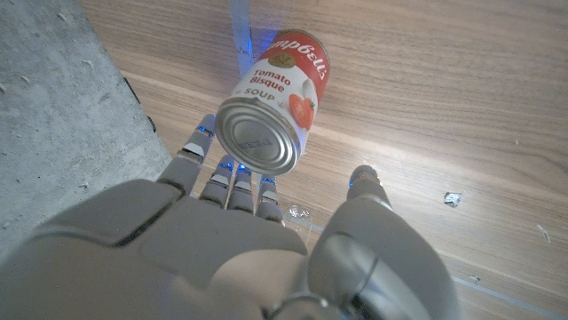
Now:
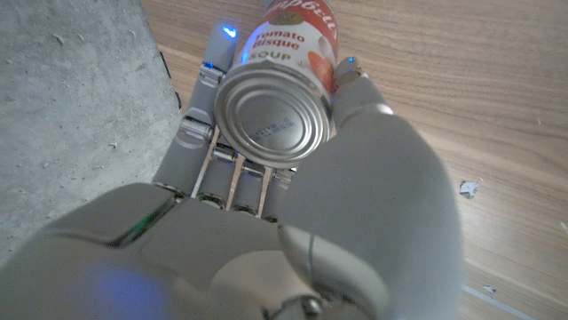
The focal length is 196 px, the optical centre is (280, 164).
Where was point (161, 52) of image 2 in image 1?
[125, 77]
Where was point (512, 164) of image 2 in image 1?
[492, 177]
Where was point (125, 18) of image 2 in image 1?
[77, 48]
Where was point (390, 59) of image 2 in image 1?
[369, 86]
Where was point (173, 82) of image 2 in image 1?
[143, 106]
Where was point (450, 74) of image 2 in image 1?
[430, 100]
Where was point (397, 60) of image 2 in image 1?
[377, 87]
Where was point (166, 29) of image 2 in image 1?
[127, 55]
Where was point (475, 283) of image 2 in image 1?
[461, 274]
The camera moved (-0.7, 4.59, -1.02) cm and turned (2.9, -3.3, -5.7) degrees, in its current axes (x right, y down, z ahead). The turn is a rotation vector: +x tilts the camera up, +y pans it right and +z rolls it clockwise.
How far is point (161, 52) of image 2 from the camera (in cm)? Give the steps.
Match in image 1: (125, 77)
Lens distortion: small, but non-square pixels can throw off triangulation
Depth ≈ 33.5 cm
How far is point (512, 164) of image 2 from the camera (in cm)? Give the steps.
Match in image 1: (492, 177)
Lens distortion: small
Corrected for the turn = (492, 177) rotated by (-2.9, 3.3, 5.7) degrees = (517, 211)
Parallax in y = 211 - 164 = 47 px
Pixels from centre = 211 - 164 = 47 px
Depth = (focal length * move down - pixels from centre * move ahead) / parallax = (196 * 4.59 - 47 * (-1.02)) / 47 = (899.64 - (-47.94)) / 47 = 947.58 / 47 = 20.2 cm
